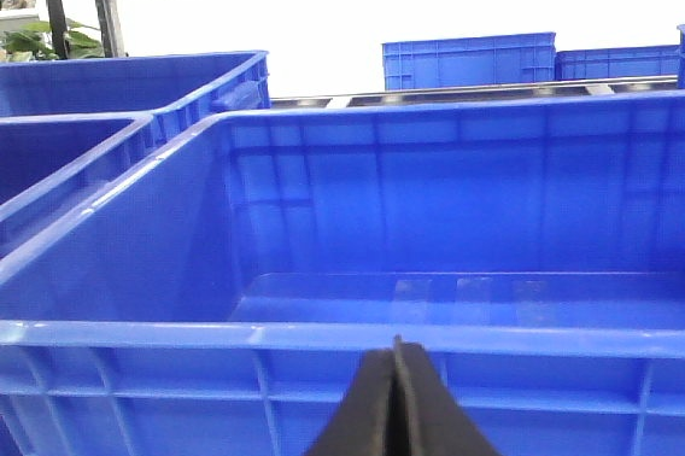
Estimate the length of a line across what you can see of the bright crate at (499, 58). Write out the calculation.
Real size ≈ 42.0 cm
Opposite edges: (383, 66), (553, 56)
Apparent size = √((553 − 383)² + (66 − 56)²) = 170 px
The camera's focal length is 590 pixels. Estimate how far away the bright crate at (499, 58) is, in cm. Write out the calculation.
Depth = focal length × real size ÷ apparent size = 590 × 42.0 ÷ 170 = 145.8 cm
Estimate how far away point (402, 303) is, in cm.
51.9
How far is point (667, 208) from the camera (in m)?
0.497
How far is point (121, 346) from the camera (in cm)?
22.2
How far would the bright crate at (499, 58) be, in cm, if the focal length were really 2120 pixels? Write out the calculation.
Depth = focal length × real size ÷ apparent size = 2120 × 42.0 ÷ 170 = 523.8 cm
